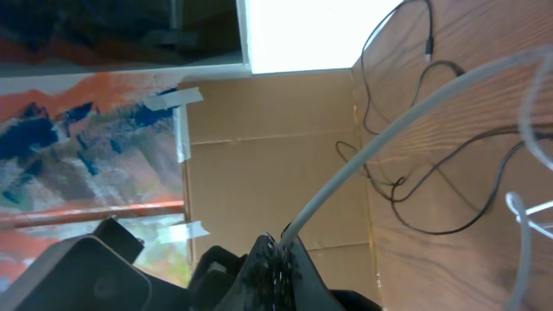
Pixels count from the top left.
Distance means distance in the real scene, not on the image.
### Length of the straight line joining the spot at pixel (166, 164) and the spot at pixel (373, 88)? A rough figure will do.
About 27 in.

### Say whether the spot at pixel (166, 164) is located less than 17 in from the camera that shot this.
No.

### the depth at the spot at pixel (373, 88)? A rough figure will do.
About 32 in.

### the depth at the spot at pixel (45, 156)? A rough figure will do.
About 35 in.

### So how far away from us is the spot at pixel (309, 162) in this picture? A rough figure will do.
About 37 in.

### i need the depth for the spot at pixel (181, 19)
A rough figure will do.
About 34 in.

